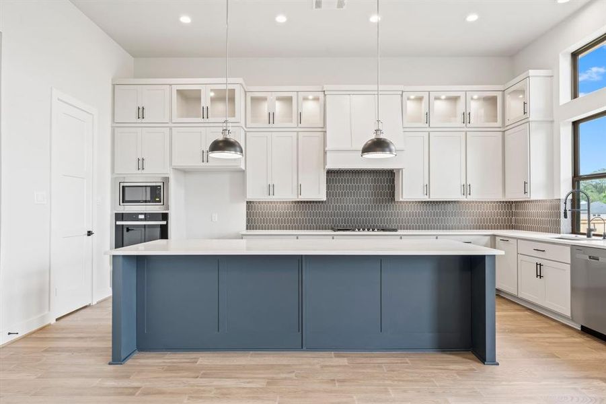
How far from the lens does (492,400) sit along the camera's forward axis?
7.40ft

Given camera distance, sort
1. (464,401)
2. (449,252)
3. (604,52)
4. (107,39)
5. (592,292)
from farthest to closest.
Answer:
(107,39) > (604,52) > (592,292) > (449,252) > (464,401)

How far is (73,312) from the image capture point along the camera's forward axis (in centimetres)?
416

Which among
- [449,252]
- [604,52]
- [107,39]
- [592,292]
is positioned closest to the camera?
[449,252]

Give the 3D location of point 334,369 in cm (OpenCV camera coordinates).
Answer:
(23, 123, 269)

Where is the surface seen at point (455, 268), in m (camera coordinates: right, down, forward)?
(1.26, 0.55, 3.00)

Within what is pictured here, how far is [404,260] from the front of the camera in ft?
9.83

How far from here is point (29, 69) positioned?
11.5 ft

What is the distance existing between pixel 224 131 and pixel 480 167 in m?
3.86

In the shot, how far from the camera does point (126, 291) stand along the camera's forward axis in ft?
9.32

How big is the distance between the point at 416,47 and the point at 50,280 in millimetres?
5421

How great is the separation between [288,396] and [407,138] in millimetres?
3979

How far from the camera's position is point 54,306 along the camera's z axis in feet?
12.6

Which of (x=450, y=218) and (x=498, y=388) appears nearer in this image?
(x=498, y=388)

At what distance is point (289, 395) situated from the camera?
7.63 ft

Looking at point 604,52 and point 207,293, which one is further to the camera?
point 604,52

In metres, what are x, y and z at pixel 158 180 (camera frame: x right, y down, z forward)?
(-2.02, -0.30, 5.09)

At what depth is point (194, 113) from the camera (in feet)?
16.9

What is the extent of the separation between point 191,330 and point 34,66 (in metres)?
2.99

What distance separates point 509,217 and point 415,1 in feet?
11.4

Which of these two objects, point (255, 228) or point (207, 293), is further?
point (255, 228)

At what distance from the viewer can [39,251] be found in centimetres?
361

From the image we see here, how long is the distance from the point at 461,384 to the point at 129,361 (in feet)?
8.04
